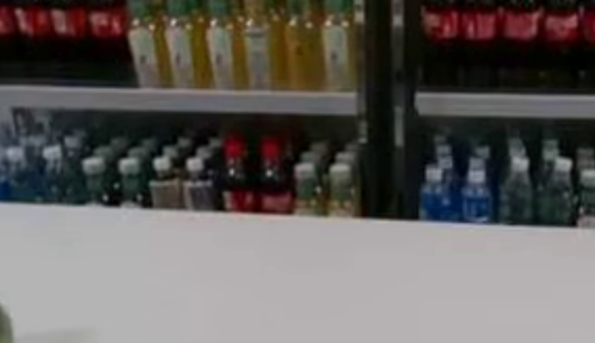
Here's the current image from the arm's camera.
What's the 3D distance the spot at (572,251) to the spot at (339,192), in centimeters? 85.4 centimeters
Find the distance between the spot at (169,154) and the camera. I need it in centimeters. 151.5 centimeters
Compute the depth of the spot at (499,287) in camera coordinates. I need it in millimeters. 493 millimeters
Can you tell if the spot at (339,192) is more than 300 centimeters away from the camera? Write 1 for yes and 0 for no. 0
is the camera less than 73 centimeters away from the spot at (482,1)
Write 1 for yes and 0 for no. 0
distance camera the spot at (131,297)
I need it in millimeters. 525 millimeters
